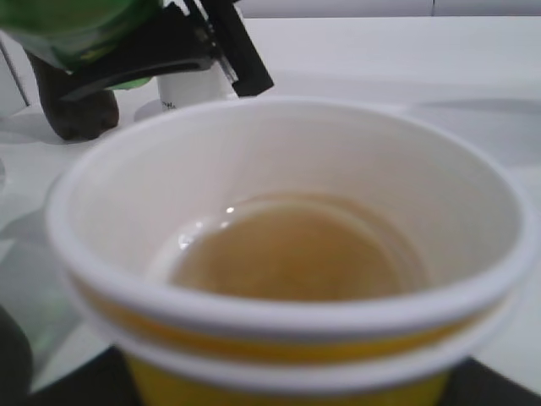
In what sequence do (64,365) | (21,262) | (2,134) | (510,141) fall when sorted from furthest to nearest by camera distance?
1. (2,134)
2. (510,141)
3. (21,262)
4. (64,365)

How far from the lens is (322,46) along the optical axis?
0.53m

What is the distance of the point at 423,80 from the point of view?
0.41m

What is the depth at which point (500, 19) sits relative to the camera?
1.749 ft

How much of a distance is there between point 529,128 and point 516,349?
0.21 m

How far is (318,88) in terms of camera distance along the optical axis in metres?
0.42

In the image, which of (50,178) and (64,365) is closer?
(64,365)

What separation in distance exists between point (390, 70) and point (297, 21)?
0.792 ft

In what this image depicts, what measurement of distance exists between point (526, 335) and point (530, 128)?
7.92 inches

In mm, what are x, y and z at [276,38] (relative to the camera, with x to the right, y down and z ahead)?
(9, -206, 572)

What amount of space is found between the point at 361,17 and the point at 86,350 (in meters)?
0.59

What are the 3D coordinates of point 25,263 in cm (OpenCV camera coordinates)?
(-14.2, 4.3, 24.4)

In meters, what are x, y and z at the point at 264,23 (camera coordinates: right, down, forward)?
(-0.010, -0.253, 0.638)

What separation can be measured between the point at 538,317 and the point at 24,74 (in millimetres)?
506

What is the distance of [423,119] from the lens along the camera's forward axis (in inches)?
13.67

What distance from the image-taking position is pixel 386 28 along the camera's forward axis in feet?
1.82

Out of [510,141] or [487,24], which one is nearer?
[510,141]

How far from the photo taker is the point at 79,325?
0.669 feet

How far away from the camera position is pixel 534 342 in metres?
0.17

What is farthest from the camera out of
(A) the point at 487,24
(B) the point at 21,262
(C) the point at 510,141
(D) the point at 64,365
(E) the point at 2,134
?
(A) the point at 487,24

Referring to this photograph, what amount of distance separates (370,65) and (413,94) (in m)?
0.09

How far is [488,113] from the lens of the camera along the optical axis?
0.34 m

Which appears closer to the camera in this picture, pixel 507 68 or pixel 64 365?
pixel 64 365
